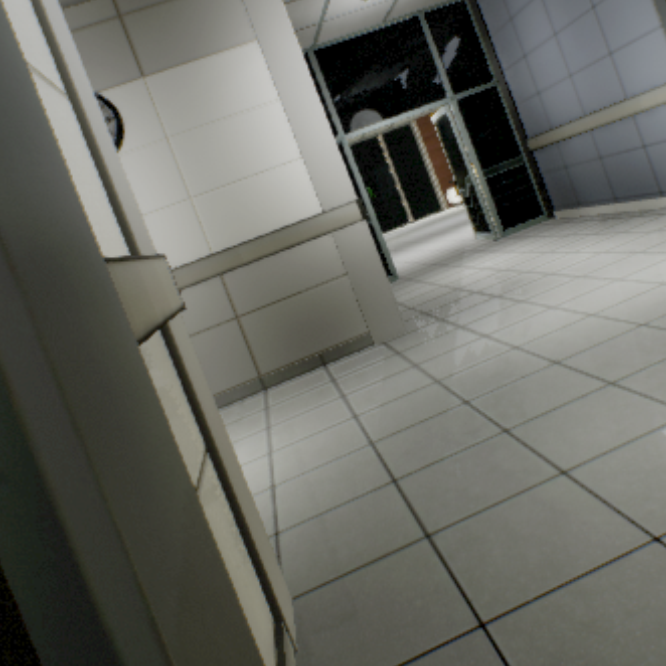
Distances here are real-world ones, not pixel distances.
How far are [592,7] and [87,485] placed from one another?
6.80m

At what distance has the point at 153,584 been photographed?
75 cm

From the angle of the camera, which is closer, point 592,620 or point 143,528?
point 143,528

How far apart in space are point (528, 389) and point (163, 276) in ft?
6.25

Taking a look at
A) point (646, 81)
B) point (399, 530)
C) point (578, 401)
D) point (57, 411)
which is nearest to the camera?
point (57, 411)

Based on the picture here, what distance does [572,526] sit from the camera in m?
1.93

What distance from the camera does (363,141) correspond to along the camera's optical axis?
69.9 feet

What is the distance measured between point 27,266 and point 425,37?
863 cm

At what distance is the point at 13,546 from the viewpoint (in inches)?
41.0

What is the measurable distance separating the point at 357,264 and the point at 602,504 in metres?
3.40

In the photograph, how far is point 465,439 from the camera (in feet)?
9.17

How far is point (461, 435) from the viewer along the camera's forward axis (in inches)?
112

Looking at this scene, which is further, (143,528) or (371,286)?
(371,286)

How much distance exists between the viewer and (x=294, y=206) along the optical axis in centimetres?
505

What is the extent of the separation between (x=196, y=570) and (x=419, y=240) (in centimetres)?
1285

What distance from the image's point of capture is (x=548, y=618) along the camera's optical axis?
163 cm

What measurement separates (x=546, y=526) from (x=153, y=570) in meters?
1.50

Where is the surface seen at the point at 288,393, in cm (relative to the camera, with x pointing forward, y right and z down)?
(480, -32, 40)

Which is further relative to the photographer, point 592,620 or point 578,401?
point 578,401

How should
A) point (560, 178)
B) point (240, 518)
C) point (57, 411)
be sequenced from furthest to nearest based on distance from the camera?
point (560, 178) → point (240, 518) → point (57, 411)

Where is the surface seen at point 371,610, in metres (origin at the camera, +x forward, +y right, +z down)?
(1.95, 0.11, 0.76)

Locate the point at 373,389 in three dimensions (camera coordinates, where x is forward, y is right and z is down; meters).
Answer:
(4.05, 0.25, 0.32)

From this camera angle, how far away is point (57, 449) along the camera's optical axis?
2.25 feet
